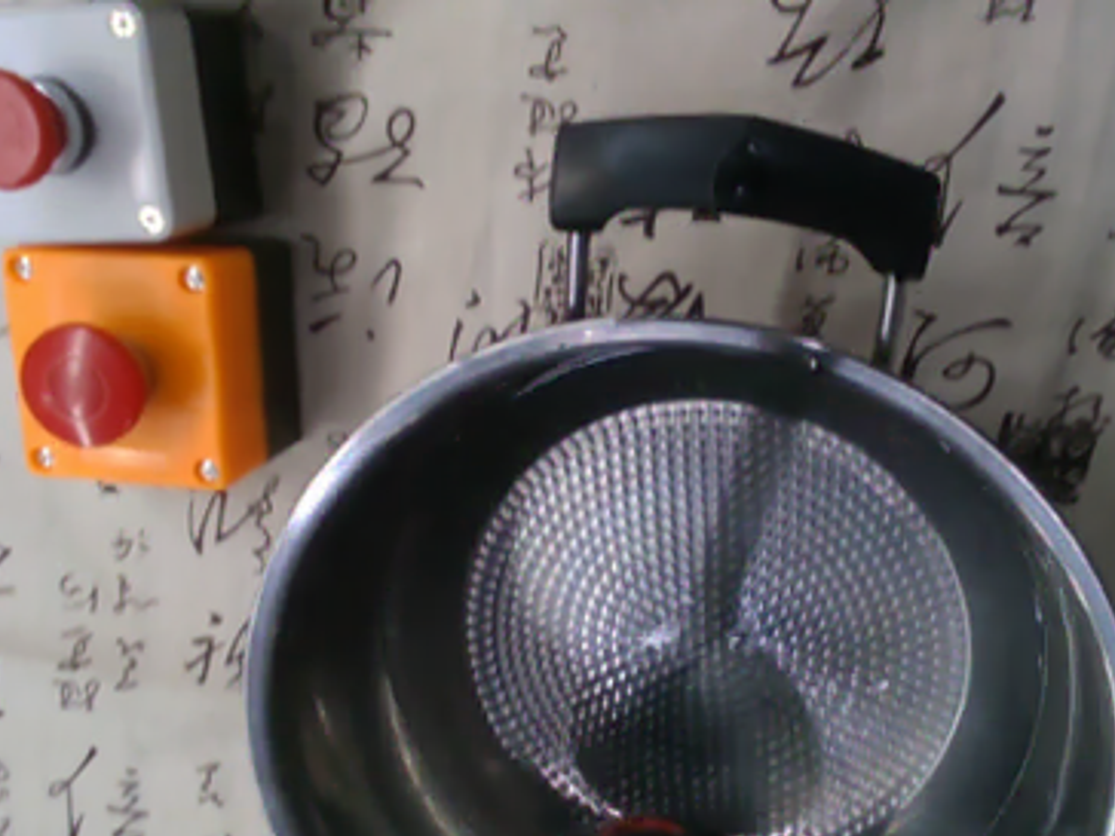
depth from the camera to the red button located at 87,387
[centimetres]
43.7 cm

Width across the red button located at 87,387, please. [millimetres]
39 mm

